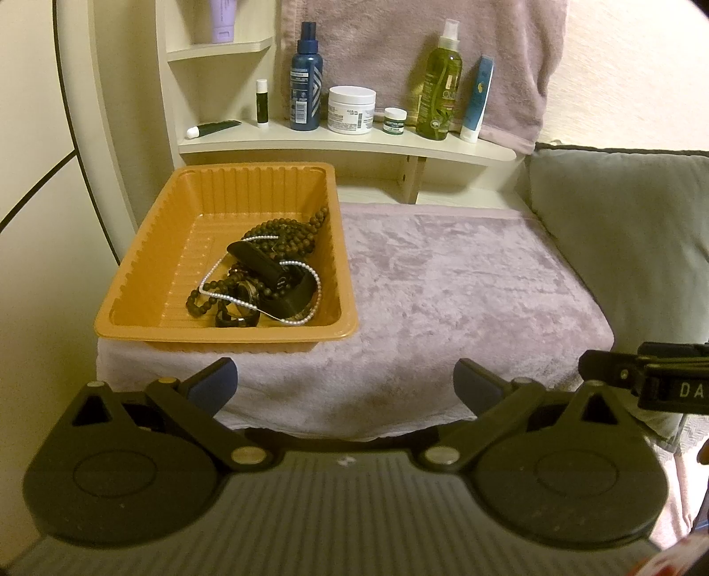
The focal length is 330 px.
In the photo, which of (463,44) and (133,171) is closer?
(463,44)

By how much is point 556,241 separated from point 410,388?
0.362 metres

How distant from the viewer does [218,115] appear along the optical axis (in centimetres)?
43.2

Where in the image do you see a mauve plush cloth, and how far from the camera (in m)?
(461, 284), 0.369 m

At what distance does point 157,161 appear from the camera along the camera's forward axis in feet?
1.580

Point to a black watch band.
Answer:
[265, 270]

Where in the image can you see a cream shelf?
(345, 141)

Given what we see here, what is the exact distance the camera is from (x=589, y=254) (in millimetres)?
377

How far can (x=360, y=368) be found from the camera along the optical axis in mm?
284

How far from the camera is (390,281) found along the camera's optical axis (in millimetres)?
360

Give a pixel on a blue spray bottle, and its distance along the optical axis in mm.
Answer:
(306, 84), 363 mm

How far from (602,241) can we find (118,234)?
814mm

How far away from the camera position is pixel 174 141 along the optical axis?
1.193 ft

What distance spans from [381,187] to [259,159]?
7.81 inches

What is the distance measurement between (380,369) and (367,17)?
17.13 inches

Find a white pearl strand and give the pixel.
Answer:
[318,284]

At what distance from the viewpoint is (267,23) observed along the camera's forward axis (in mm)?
340

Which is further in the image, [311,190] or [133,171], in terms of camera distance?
[133,171]

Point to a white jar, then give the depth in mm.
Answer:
(352, 111), 387 mm

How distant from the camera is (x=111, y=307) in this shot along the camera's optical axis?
0.221m

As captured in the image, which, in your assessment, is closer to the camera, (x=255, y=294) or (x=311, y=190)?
(x=255, y=294)

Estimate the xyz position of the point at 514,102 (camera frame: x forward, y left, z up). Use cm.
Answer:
(42.3, -27.0, 29.1)

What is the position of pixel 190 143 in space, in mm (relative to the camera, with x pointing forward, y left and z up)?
(374, 210, 185)
